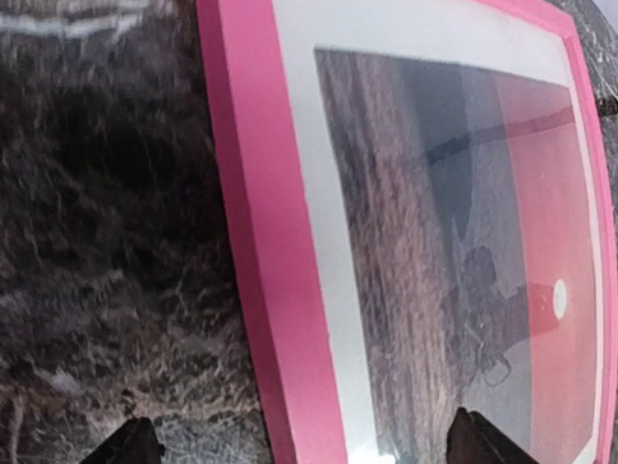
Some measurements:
Prompt: What distance separates the spot at pixel (367,33) from the camera?
Response: 17.7 cm.

Prompt: Tell me if the spot at pixel (19,230) is nearer to the camera than 4.7 cm.
Response: No.

Prompt: Could you estimate how far the spot at pixel (151,119) is from the camera?
Response: 13.2 cm.

Prompt: Quick one: the spot at pixel (558,332) nearer the lens than the spot at pixel (429,127)?
Response: No.

Prompt: I'd like to know the distance between the spot at pixel (429,127) and the spot at pixel (170,399).
Response: 15.8 cm.

Prompt: Is the spot at pixel (155,53) nearer than 25 cm to the camera or not?
Response: Yes.

